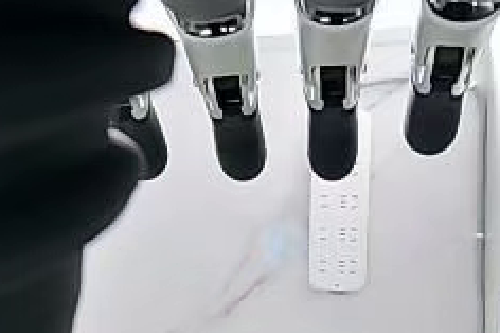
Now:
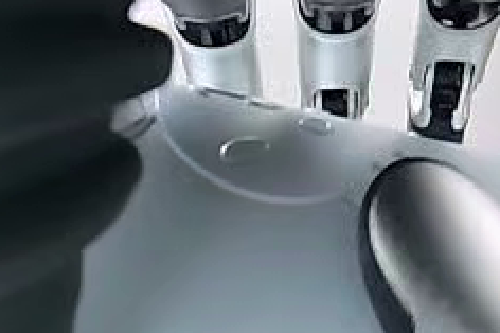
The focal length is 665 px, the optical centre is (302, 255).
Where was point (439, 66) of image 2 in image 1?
on the gripper
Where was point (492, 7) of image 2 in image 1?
on the gripper
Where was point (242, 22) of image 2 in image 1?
on the gripper
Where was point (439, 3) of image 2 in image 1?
on the gripper
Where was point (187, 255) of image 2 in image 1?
out of view
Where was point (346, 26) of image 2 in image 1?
on the gripper
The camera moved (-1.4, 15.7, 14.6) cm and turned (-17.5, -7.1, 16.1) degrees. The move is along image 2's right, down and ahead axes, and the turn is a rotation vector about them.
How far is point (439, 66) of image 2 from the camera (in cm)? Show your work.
Same point in image 1: it moves with the camera, so can't triangulate
Depth ≈ 14.8 cm
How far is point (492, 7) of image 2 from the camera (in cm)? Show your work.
Same point in image 1: it moves with the camera, so can't triangulate
Depth ≈ 12.3 cm
